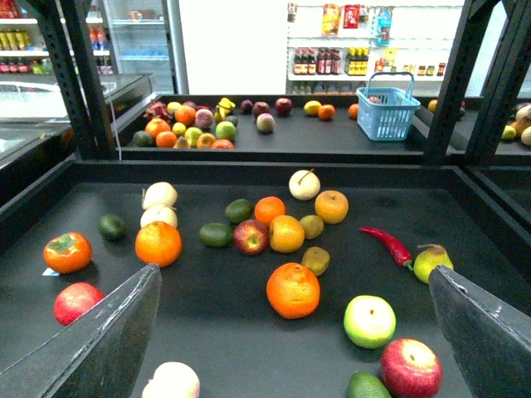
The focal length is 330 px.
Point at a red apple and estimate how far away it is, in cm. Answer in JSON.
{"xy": [411, 369], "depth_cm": 46.3}
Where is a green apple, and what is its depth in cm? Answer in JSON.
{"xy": [369, 321], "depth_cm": 54.0}
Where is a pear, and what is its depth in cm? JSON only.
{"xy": [434, 256], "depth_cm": 67.0}
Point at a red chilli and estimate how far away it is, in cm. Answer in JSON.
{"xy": [402, 257], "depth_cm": 73.4}
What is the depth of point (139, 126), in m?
1.58
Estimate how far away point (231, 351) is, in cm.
55.1
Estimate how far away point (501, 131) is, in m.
1.04
